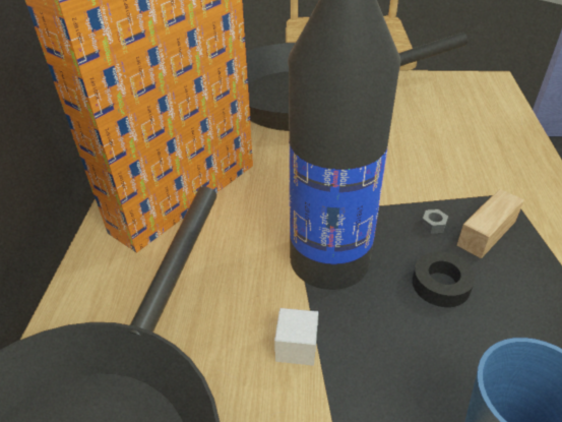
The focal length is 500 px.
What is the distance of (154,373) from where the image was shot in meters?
0.430

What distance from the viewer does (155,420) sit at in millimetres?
411

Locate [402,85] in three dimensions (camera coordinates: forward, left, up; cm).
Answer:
(84.3, -20.5, 21.0)

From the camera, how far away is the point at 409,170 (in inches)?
26.32

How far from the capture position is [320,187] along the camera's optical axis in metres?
0.432

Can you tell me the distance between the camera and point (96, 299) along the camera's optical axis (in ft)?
1.684

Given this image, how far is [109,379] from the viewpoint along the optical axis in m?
0.440

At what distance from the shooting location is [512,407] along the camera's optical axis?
38.1 centimetres

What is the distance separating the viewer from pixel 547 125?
2.097 metres

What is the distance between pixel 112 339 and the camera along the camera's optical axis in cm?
43.7

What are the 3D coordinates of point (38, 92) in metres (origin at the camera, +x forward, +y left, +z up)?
(0.586, 0.287, 0.140)
